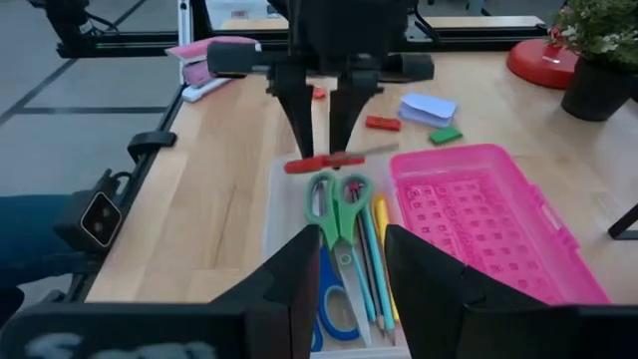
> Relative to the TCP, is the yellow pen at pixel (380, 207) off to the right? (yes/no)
Yes
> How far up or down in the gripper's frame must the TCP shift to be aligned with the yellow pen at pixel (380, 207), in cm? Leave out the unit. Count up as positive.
-9.0
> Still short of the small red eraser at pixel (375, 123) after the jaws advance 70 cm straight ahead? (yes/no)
No
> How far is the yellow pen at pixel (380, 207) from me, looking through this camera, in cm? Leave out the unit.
34.1
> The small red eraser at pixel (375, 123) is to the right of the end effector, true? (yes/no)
Yes
